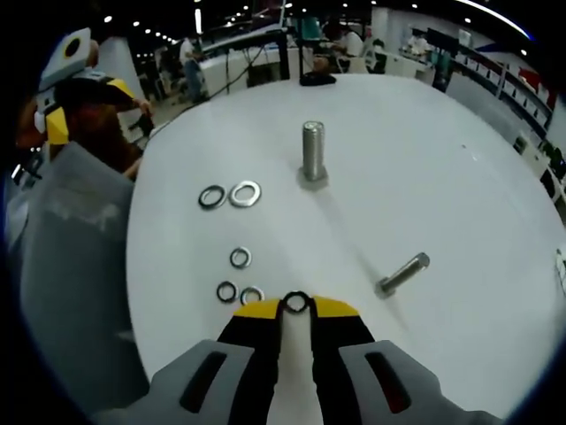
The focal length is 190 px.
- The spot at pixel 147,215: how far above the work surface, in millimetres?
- Approx. 0 millimeters.
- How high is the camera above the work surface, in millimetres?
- Approx. 143 millimeters.
